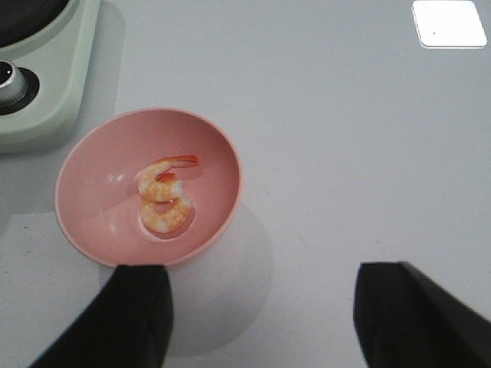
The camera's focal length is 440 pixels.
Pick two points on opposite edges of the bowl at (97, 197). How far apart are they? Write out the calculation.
Actual size ~ 13.2 cm
Edges: (55, 188), (241, 185)
Size in pixels = sqrt((241 - 55)**2 + (188 - 185)**2) = 186 px
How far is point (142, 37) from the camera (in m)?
0.479
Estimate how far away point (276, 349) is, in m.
0.320
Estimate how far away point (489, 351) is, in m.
0.071
